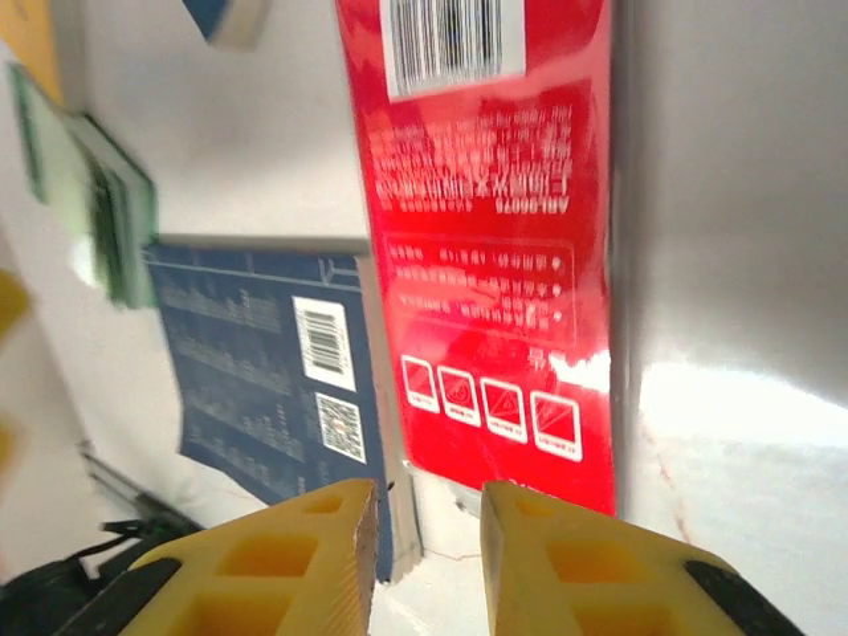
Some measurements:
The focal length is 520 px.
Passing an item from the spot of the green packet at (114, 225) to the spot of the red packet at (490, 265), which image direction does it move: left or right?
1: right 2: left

1

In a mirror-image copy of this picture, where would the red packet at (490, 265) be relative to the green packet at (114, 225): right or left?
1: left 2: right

1

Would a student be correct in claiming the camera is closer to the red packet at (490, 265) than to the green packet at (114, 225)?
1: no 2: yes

2

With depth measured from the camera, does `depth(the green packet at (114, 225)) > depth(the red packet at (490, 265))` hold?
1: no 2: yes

2

